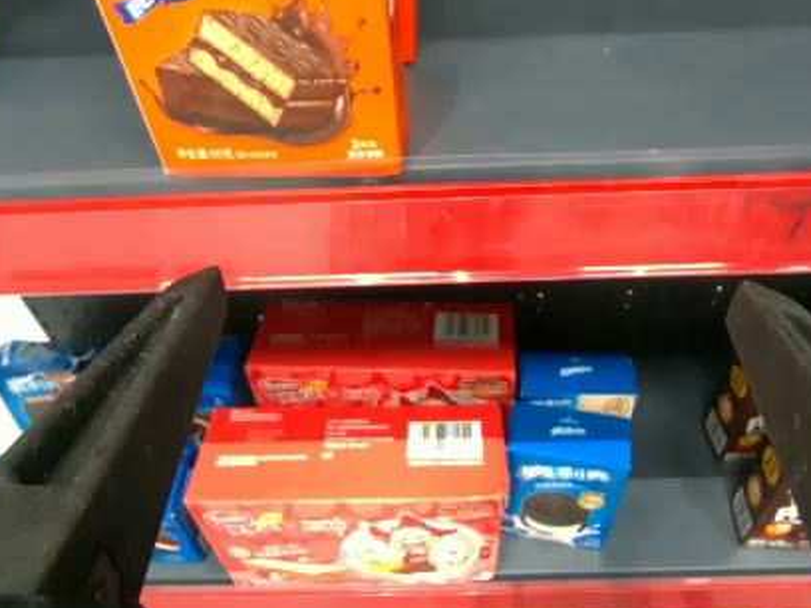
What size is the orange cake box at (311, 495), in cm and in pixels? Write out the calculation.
Physical size ≈ 22.3 cm
Edge pixels: (185, 497), (507, 493)
Apparent size = √((507 − 185)² + (497 − 493)²) = 322 px
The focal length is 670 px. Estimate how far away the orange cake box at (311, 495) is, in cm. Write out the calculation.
Depth = focal length × physical size ÷ apparent size = 670 × 22.3 ÷ 322 = 46.4 cm
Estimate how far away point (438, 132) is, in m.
0.29
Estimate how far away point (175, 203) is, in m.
0.27
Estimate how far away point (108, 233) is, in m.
0.27
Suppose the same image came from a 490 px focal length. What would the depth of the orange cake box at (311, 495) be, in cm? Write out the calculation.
Depth = focal length × physical size ÷ apparent size = 490 × 22.3 ÷ 322 = 33.9 cm
